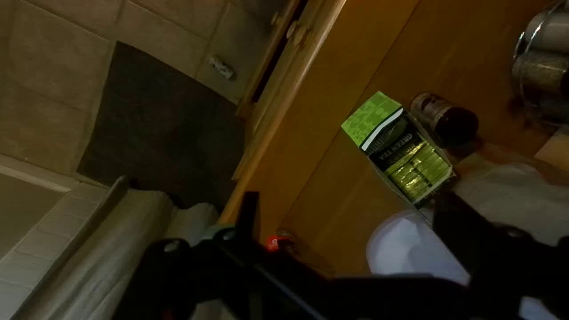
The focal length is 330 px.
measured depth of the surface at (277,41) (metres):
0.729
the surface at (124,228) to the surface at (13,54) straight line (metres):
0.635
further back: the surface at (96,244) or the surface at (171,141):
surface at (171,141)
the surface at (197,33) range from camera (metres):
0.990
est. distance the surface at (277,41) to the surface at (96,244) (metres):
0.791
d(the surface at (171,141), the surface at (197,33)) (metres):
0.368
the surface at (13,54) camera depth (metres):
1.006
